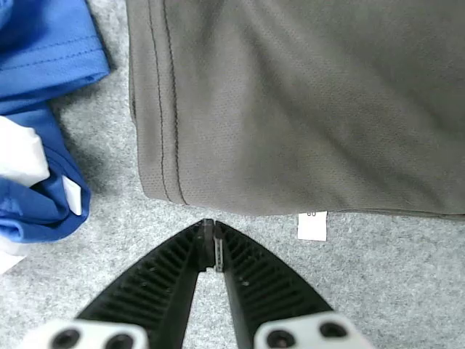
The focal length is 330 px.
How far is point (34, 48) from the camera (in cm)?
14.2
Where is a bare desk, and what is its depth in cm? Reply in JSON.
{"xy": [407, 291], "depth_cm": 19.5}
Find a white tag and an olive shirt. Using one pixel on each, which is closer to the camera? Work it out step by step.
White tag: pixel (312, 226), depth ≈ 18.3 cm
Olive shirt: pixel (305, 109), depth ≈ 16.2 cm
Compare the depths: 16.2 < 18.3
Answer: olive shirt
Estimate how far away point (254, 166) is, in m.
0.169
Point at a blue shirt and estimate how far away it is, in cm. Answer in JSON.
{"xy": [43, 59], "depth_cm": 14.5}
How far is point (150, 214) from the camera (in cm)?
18.2
